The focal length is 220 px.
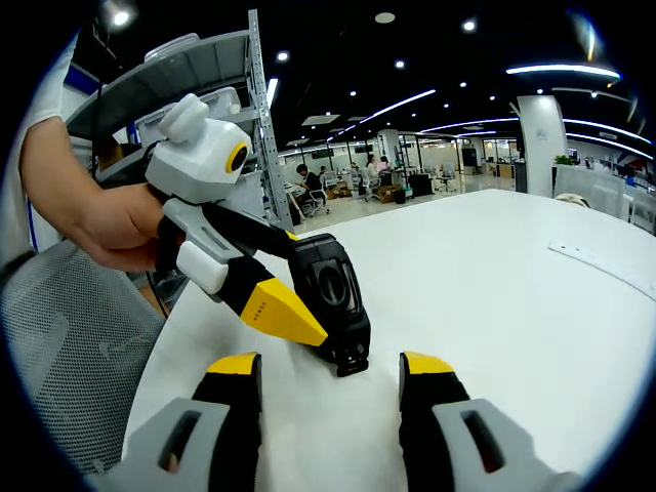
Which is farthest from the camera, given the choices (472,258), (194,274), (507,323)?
(472,258)

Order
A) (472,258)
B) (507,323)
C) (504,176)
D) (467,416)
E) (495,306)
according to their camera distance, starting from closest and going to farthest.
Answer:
1. (467,416)
2. (507,323)
3. (495,306)
4. (472,258)
5. (504,176)

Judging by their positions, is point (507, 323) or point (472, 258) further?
point (472, 258)

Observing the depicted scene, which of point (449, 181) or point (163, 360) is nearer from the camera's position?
point (163, 360)

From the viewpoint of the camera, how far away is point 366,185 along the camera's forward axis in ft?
16.71

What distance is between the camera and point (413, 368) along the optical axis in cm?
8.5

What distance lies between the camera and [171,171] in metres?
0.11

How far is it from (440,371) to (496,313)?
0.437 feet

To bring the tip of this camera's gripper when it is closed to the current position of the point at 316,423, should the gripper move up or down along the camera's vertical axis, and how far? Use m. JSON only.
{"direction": "down", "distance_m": 0.046}

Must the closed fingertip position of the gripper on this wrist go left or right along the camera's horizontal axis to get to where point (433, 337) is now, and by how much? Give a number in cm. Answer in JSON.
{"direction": "right", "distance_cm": 8.0}

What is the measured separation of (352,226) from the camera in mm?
527

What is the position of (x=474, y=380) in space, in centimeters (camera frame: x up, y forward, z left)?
(-8.6, 10.6, -9.7)

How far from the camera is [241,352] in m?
0.18

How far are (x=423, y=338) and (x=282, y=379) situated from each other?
118mm

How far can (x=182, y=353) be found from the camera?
0.18 m

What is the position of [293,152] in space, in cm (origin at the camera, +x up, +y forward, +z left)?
(276.9, 539.8, 102.9)

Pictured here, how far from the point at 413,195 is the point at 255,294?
4.89 meters

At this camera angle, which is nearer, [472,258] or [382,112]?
[472,258]

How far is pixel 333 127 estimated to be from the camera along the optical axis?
5323mm

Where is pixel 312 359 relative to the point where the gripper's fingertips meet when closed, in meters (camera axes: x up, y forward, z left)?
(-0.025, 0.038, 0.020)

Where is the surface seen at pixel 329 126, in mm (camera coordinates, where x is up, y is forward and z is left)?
(3545, 5312, 55)

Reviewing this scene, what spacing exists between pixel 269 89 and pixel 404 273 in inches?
146.41

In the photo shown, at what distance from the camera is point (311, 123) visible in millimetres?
5037

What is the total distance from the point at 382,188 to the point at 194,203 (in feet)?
15.77

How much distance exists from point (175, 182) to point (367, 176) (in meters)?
5.38

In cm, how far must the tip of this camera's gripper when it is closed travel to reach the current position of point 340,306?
3.1

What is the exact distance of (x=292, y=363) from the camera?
0.530 ft
